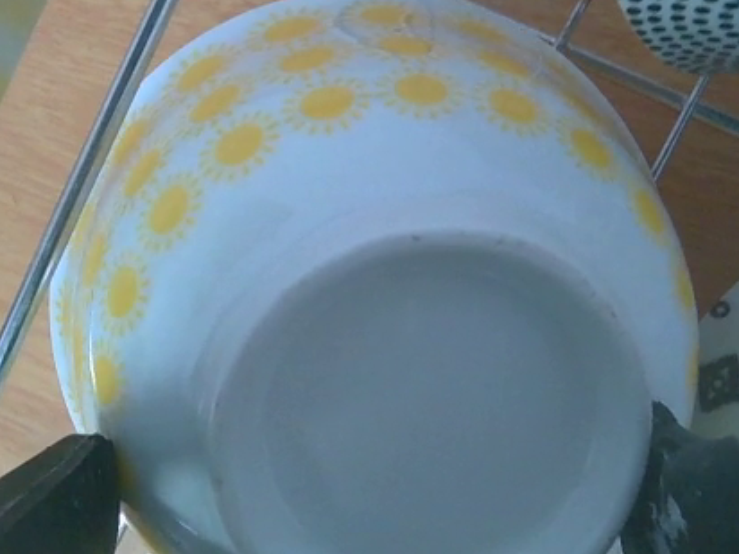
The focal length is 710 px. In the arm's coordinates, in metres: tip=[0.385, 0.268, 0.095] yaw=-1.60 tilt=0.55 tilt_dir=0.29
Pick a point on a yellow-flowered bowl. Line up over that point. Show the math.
Yellow-flowered bowl: pixel (372, 293)
Spot straight below the gripper: (368, 476)
Offset right in the image: about 0.003 m
Offset up in the image: about 0.025 m
Image right, in the arm's axes = (cos(yaw), sin(yaw)) = (cos(-1.60), sin(-1.60)) = (-0.029, -1.000)
Image up, in the arm's axes = (-sin(yaw), cos(yaw)) = (1.000, -0.029)
Move = offset right * image right + offset up * image up = 0.003 * (-0.029, -1.000) + 0.025 * (1.000, -0.029) = (0.025, -0.004) m
Target = tip + move = (0.385, 0.268) + (0.025, -0.004) = (0.410, 0.264) m
Distance to move = sqrt(0.025^2 + (-0.004)^2) = 0.025 m
Already lined up (within 0.02 m)? 0.025 >= 0.02, so no
